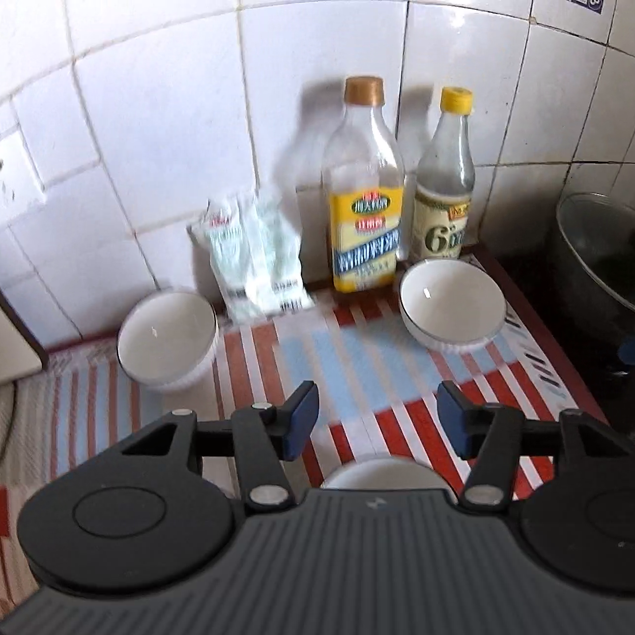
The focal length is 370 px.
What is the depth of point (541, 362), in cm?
40.6
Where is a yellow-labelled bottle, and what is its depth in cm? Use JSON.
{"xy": [363, 162], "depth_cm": 33.3}
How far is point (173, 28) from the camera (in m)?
0.201
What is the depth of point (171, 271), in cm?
38.9
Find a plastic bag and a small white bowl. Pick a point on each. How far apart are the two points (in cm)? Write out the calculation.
Plastic bag: at (245, 231), depth ≈ 37.0 cm
Small white bowl: at (453, 307), depth ≈ 41.9 cm
Gap in the image plane ≈ 24.3 cm
Depth gap = 41.9 - 37.0 = 4.9 cm
Distance = √(gap in the image plane² + depth gap²) = √(24.3² + 4.9²) = 24.8 cm
